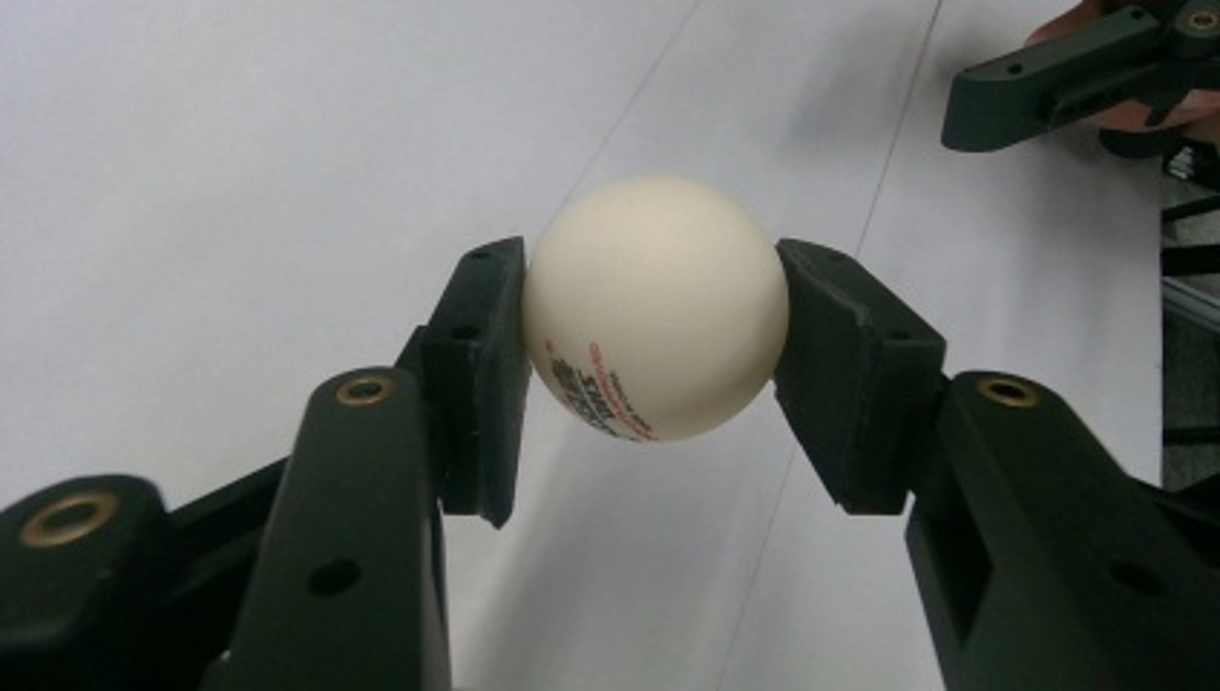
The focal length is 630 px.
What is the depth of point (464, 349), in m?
0.07
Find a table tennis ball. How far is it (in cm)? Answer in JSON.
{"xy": [654, 300], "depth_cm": 7.2}
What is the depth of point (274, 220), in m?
0.18
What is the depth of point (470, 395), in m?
0.08
